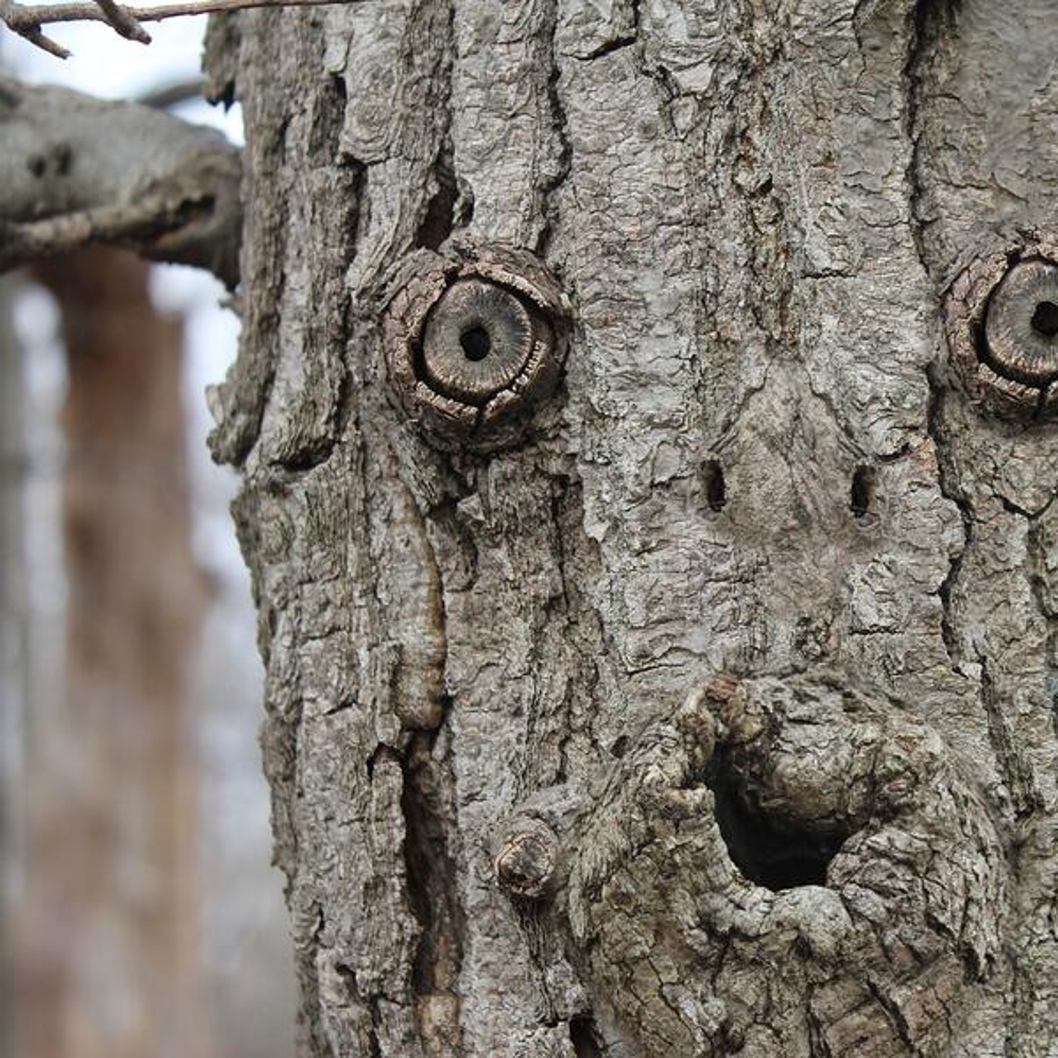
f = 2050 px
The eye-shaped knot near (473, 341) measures 6.3 cm across.
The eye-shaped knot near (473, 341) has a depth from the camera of 63.9 cm.
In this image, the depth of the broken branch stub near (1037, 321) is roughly 64.5 cm.
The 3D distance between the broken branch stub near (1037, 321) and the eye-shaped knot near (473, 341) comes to 17.7 cm.
